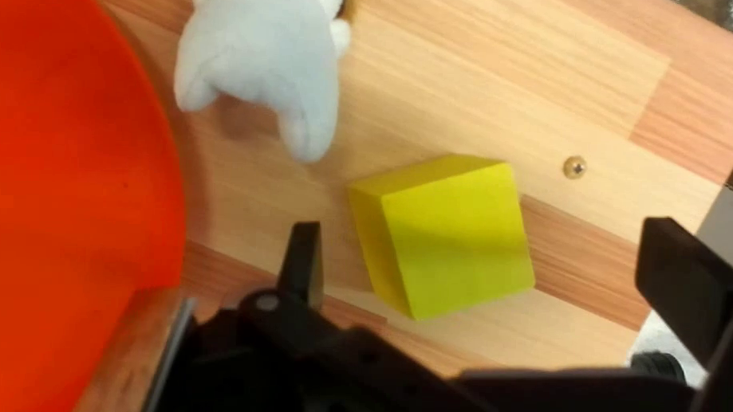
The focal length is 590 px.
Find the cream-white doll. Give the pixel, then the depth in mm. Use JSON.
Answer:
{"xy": [265, 36], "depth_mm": 135}

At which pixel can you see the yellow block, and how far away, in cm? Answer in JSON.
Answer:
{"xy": [459, 239], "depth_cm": 17.2}

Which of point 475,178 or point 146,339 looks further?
point 475,178

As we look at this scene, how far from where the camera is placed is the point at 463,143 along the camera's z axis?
0.640 feet

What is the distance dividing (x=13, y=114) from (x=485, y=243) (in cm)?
14.8

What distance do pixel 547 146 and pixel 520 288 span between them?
51 mm

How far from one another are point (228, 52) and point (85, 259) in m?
0.099

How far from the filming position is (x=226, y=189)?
0.194 meters

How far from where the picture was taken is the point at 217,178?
193 millimetres

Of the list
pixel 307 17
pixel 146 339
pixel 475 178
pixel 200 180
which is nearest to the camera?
pixel 146 339

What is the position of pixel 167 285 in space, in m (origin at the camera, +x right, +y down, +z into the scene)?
(-0.064, 0.025, 0.191)

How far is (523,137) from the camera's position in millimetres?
196

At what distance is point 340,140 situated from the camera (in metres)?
0.192

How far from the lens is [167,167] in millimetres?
180

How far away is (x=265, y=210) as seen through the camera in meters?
0.196

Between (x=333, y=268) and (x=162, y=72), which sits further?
(x=333, y=268)

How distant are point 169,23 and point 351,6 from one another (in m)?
0.056

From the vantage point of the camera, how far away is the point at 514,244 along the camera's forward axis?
175mm

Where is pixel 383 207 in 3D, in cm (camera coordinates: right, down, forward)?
(0.5, 0.0, 16.8)
